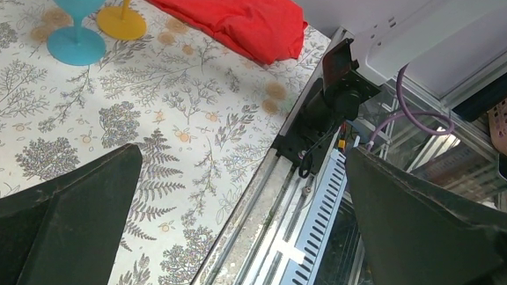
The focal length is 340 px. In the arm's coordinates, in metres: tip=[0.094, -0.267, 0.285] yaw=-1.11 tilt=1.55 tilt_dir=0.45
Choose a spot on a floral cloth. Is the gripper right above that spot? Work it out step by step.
Floral cloth: pixel (203, 111)
Going straight down, the gripper lands at: (140, 283)
Gap right in the image ≈ 0.049 m
Gap up in the image ≈ 0.235 m
Image right, in the arm's axes = (cos(yaw), sin(yaw)) = (cos(-1.11), sin(-1.11)) = (0.445, -0.896)
Image up, in the arm's axes = (-sin(yaw), cos(yaw)) = (0.896, 0.445)
Move = gap right × image right + gap up × image up = 0.049 × (0.445, -0.896) + 0.235 × (0.896, 0.445) = (0.232, 0.061) m
Target = tip + move = (0.094, -0.267) + (0.232, 0.061) = (0.326, -0.206) m
Length of the move = √(0.232² + 0.061²) = 0.240 m
Lined up (within 0.02 m)? 0.240 ≥ 0.02, so no
